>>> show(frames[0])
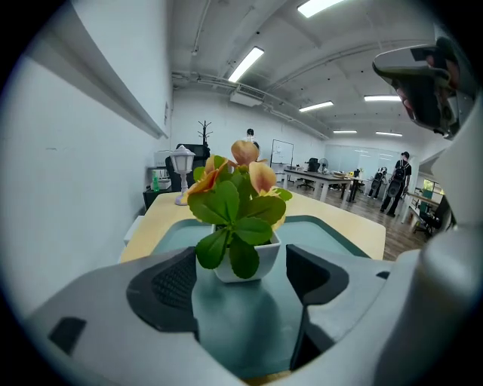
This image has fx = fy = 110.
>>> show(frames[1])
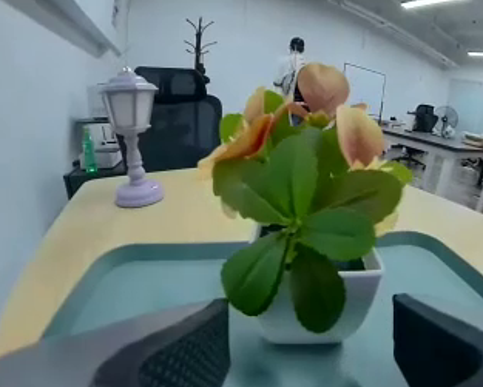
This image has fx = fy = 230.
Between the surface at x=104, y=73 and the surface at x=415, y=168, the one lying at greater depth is the surface at x=415, y=168.
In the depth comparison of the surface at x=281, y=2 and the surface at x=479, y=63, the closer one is the surface at x=281, y=2.
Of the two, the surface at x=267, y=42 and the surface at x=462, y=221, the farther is the surface at x=267, y=42.
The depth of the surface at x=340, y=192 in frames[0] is 150 inches.
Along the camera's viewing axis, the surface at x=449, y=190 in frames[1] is 94 inches out.
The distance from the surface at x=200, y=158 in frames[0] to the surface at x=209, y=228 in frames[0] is 43 inches.
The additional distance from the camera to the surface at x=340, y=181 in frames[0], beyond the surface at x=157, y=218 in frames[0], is 45 inches.
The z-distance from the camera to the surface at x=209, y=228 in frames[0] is 9 inches.
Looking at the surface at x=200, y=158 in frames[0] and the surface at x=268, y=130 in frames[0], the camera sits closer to the surface at x=200, y=158 in frames[0].
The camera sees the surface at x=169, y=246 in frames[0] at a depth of 7 inches.
